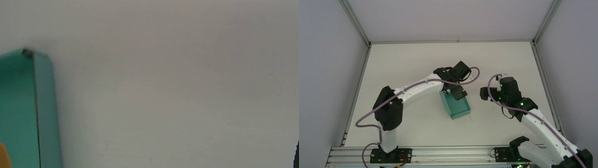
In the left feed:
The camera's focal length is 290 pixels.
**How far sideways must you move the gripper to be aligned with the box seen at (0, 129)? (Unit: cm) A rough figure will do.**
left 15 centimetres

